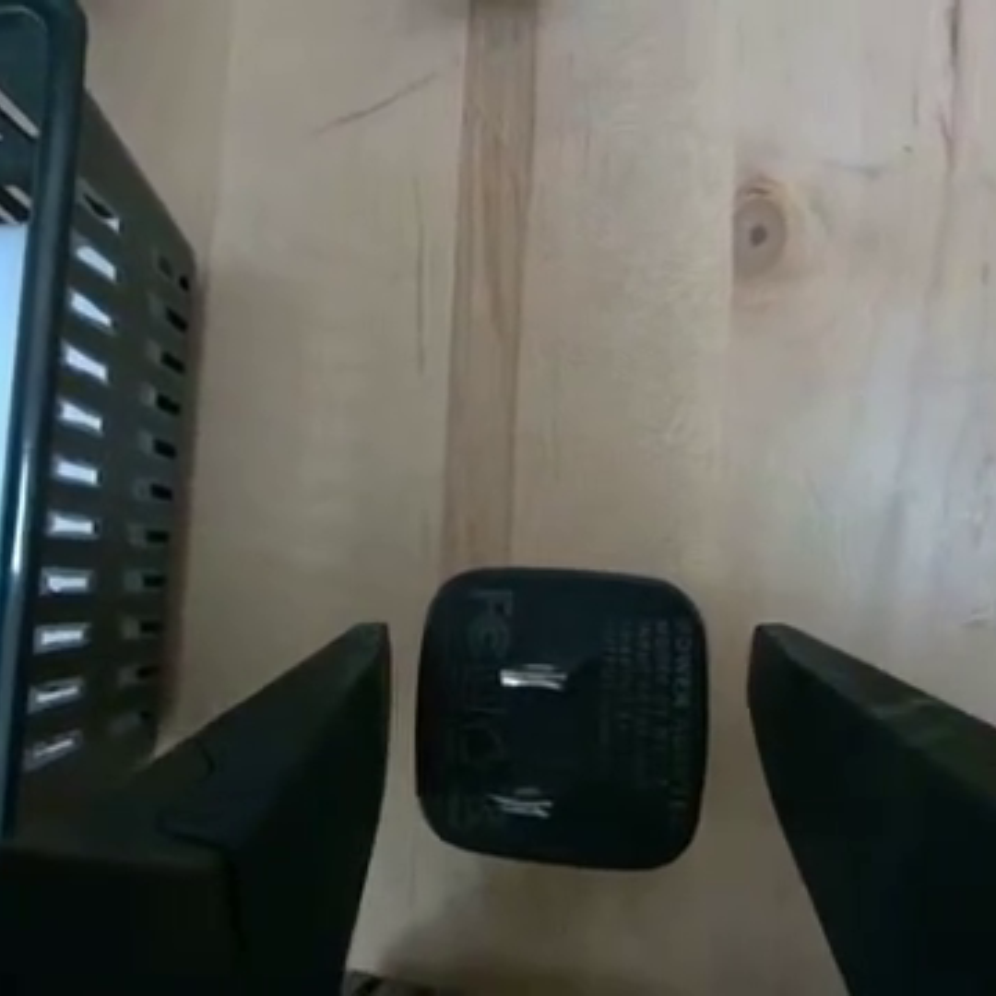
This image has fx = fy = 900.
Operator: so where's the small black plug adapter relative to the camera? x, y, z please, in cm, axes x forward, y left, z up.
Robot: (9.7, -0.8, -2.3)
